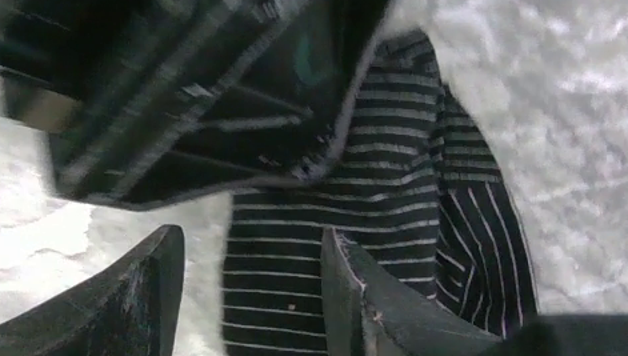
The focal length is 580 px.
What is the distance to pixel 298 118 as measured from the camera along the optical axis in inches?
5.26

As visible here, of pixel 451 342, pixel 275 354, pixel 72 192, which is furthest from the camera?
pixel 275 354

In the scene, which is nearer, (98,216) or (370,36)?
(370,36)

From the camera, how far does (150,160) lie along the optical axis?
0.325 feet

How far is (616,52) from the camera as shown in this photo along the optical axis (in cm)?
20.8

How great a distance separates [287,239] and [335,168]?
1.12 inches

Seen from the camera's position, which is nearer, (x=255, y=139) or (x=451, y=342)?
(x=451, y=342)

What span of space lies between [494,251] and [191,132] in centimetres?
11.7

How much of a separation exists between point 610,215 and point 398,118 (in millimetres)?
82

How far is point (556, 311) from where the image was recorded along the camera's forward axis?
0.663 feet

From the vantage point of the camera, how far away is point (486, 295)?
0.192 metres

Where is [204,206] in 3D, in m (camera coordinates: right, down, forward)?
(-0.038, 0.010, 0.198)

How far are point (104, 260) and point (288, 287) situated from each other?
0.064 meters

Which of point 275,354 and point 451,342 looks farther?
point 275,354

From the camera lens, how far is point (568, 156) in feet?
0.672

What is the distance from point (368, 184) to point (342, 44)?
0.257ft

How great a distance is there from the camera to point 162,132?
0.095m

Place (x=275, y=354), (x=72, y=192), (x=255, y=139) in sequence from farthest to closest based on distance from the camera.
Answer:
(x=275, y=354) → (x=255, y=139) → (x=72, y=192)

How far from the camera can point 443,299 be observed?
19.3 centimetres

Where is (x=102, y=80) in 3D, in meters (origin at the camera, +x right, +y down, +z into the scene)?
(-0.035, -0.016, 0.093)

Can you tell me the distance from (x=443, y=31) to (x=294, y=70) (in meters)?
0.103

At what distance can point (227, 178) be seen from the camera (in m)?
0.136

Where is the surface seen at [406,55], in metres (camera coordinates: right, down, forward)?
(0.031, -0.041, 0.197)
